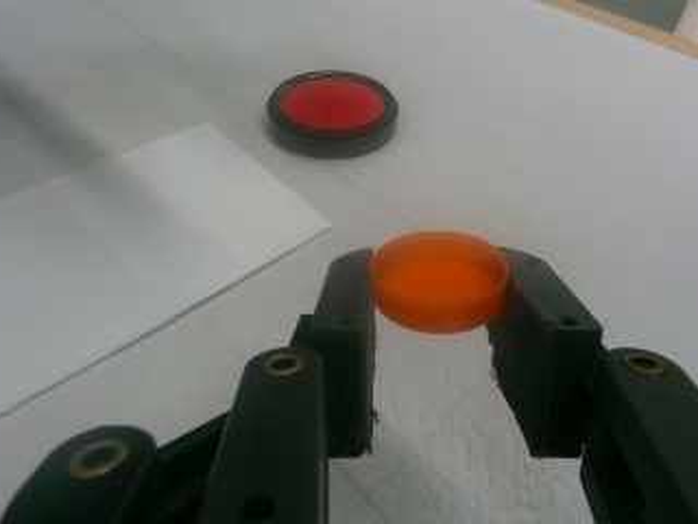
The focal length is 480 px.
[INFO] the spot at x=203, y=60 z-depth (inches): 12
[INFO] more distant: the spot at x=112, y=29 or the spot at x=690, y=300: spot at x=112, y=29
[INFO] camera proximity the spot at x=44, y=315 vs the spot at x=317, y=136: spot at x=44, y=315
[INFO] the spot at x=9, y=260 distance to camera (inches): 8
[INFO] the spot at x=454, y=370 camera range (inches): 6
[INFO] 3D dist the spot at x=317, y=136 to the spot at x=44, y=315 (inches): 5
